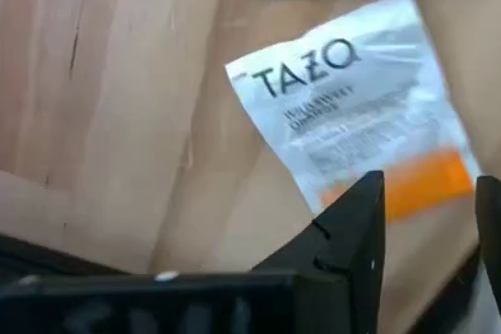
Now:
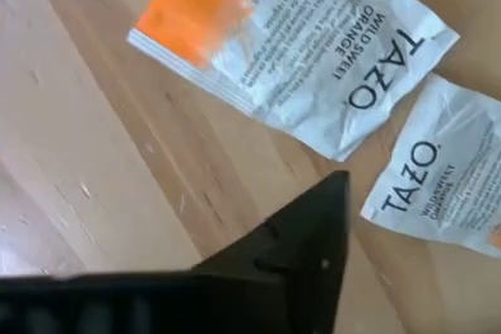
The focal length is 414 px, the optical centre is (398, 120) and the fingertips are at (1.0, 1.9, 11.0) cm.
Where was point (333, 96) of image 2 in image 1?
out of view
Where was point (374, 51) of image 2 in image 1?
out of view
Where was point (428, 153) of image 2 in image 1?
[344, 57]
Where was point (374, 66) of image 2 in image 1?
out of view
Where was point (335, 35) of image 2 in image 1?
out of view
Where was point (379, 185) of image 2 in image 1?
[269, 51]
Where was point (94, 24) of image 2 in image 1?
out of view
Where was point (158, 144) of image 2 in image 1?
out of view
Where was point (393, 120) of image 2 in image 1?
out of view
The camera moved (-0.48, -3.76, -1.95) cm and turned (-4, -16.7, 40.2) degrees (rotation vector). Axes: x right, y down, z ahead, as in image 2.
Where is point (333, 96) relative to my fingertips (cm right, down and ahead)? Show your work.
In image 1: out of view, so can't triangulate
Depth ≈ 13.8 cm
Right of the camera = (x - centre x) · depth / focal length = (333 - 398) · 13.8 / 414 = -2.2 cm
Down from the camera = (y - centre y) · depth / focal length = (96 - 120) · 13.8 / 414 = -0.8 cm
Offset = (right, down, depth) - fingertips = (-2.2, -0.8, 13.8) - (1.0, 1.9, 11.0) = (-3.2, -2.7, 2.8) cm
Is that point where the fingertips would close? no
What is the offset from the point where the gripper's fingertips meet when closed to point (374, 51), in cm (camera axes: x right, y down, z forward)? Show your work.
In image 1: out of view, so can't triangulate
Depth ≈ 13.3 cm
Right of the camera = (x - centre x) · depth / focal length = (374 - 398) · 13.3 / 414 = -0.8 cm
Down from the camera = (y - centre y) · depth / focal length = (51 - 120) · 13.3 / 414 = -2.2 cm
Offset = (right, down, depth) - fingertips = (-0.8, -2.2, 13.3) - (1.0, 1.9, 11.0) = (-1.8, -4.1, 2.3) cm
Is that point where the fingertips would close? no
